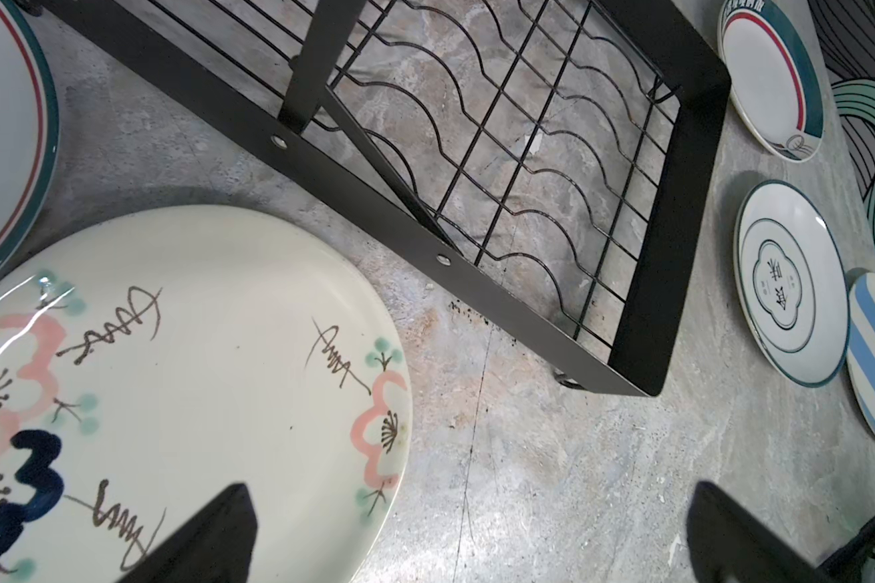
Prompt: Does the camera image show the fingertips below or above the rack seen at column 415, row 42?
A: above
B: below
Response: B

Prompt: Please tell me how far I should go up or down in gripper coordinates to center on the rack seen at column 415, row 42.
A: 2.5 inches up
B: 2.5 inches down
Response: A

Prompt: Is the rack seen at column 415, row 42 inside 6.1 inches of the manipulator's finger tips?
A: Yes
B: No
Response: B

